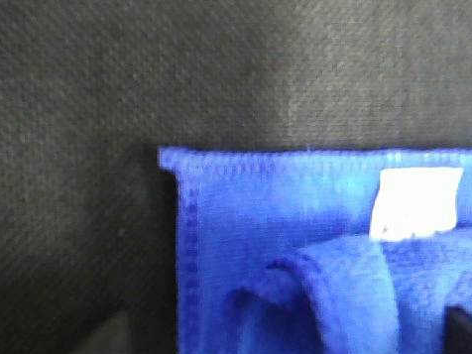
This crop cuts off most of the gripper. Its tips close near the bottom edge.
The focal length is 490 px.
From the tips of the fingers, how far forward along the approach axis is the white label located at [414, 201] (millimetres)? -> 27 millimetres
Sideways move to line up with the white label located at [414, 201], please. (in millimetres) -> 38 millimetres right
